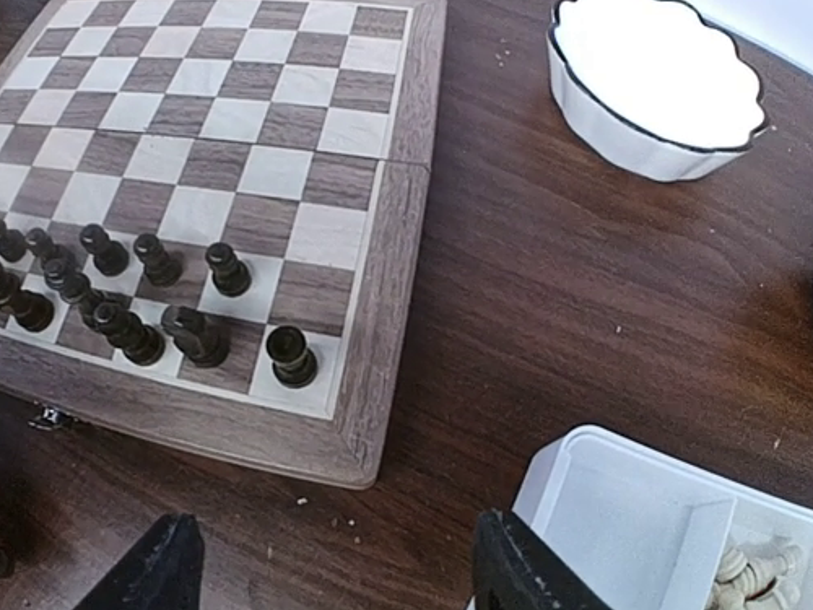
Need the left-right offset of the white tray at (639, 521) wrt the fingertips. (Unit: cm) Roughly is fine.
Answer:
Right by 13cm.
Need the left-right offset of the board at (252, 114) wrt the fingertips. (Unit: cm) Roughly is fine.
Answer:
Left by 4cm.
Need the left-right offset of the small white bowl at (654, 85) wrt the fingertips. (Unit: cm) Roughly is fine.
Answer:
Right by 20cm.
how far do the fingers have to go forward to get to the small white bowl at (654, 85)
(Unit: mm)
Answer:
252mm.
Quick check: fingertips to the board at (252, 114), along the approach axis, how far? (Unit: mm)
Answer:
216mm.
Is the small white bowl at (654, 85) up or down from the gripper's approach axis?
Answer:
Up.
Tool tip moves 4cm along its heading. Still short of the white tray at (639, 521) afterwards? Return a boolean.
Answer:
True
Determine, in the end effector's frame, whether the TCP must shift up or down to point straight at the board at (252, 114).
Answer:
Up.
